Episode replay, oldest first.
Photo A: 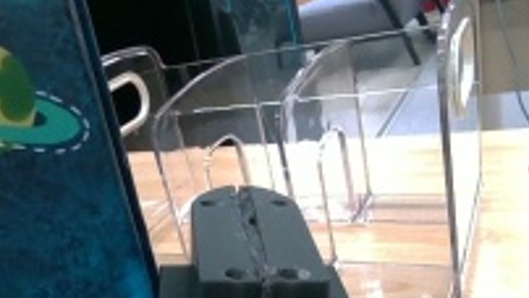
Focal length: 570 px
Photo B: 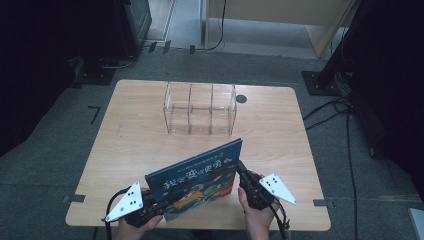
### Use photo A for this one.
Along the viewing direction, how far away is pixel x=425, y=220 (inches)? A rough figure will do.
It's about 16 inches away.

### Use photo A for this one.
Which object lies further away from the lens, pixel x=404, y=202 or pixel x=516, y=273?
Pixel x=404, y=202, by depth.

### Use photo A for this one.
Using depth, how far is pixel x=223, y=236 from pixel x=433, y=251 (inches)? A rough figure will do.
About 12 inches, straight-line.

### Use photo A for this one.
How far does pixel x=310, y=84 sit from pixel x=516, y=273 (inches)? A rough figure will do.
~6 inches

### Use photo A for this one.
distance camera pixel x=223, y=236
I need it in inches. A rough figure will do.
Around 4 inches.

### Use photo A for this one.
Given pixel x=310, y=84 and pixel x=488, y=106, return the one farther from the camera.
The farther one is pixel x=488, y=106.

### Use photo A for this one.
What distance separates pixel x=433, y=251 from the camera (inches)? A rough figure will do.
14 inches, roughly.

